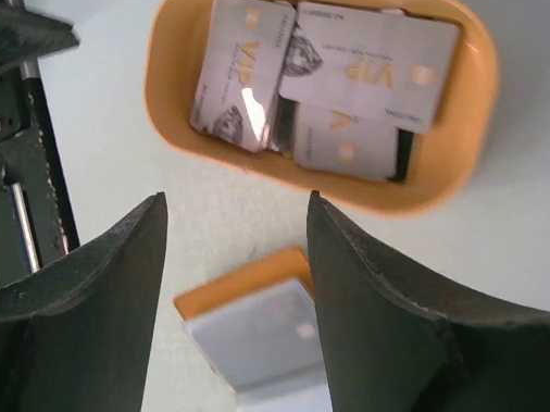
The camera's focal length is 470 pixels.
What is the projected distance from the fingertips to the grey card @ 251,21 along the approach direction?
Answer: 15.1 cm.
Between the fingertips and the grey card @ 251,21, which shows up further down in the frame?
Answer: The fingertips.
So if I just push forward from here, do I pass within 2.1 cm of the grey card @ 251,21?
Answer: No.
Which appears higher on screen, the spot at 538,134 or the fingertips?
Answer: The spot at 538,134.
